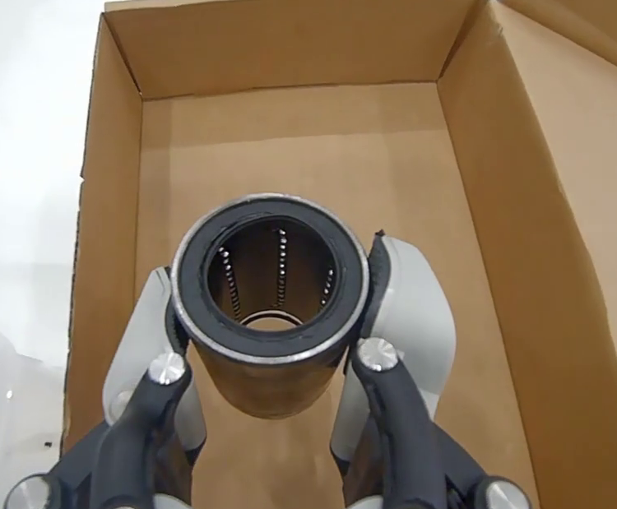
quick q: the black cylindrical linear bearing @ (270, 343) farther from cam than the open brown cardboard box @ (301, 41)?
no
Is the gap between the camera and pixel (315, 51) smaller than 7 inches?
no
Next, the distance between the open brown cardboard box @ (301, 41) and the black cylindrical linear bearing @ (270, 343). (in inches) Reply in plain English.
Going straight from the open brown cardboard box @ (301, 41) to the black cylindrical linear bearing @ (270, 343) covers 8 inches.
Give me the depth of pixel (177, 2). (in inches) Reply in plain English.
From the viewpoint of this photo, pixel (177, 2) is 8 inches away.
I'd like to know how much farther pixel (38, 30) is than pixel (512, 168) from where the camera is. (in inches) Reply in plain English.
The camera's distance to pixel (38, 30) is greater than its distance to pixel (512, 168) by 3 inches.
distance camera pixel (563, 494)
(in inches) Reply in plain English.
Relative to the camera, pixel (563, 494) sits at a depth of 7 inches.
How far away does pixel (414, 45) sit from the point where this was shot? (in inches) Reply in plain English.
The camera sees pixel (414, 45) at a depth of 10 inches.
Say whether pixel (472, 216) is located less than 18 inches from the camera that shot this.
yes
